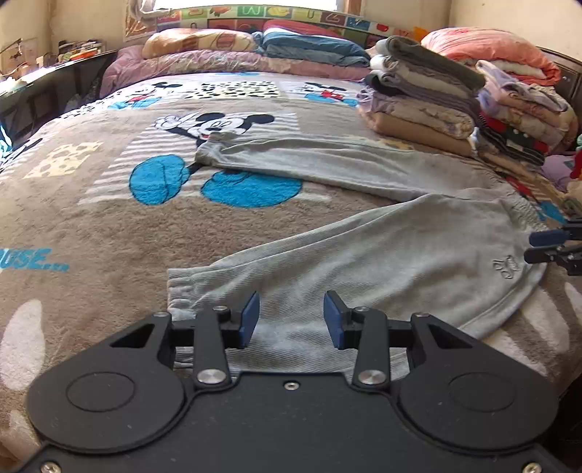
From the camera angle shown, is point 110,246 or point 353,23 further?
point 353,23

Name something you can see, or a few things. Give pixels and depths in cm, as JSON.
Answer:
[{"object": "cartoon-mouse blanket", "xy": [109, 218], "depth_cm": 23.6}]

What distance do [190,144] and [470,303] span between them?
0.417 meters

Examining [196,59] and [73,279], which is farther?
[196,59]

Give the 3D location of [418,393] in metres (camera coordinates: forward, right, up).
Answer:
(0.050, 0.029, -0.037)

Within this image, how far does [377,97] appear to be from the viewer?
488mm

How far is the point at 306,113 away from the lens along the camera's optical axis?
21.58 inches

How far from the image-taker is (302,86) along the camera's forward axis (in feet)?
2.804

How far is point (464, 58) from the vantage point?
72.6 cm

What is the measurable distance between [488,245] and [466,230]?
0.033 meters

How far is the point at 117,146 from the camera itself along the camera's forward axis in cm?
38.5

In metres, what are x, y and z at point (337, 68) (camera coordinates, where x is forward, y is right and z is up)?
(1.151, 0.224, 0.822)

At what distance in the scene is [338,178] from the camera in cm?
32.2

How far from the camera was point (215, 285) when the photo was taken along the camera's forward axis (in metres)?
0.176

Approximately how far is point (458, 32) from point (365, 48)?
2.753ft

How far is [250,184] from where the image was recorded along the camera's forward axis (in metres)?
0.301

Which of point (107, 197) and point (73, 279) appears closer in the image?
point (73, 279)

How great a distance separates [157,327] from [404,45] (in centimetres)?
57.5
